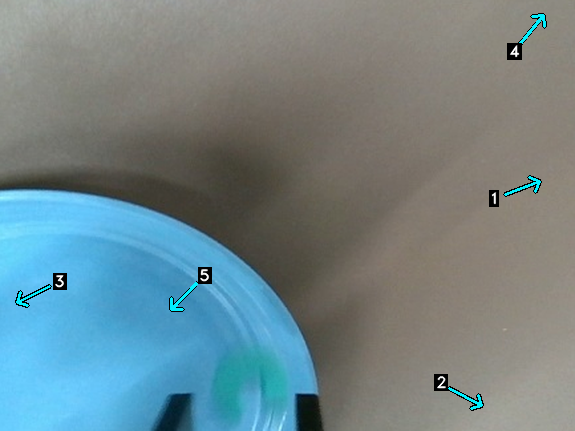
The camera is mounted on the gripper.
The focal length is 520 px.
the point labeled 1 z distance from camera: 23 cm.
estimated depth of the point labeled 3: 18 cm.
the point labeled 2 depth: 26 cm.
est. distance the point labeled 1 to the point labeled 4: 7 cm.
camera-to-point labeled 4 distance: 21 cm.
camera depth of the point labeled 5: 19 cm.
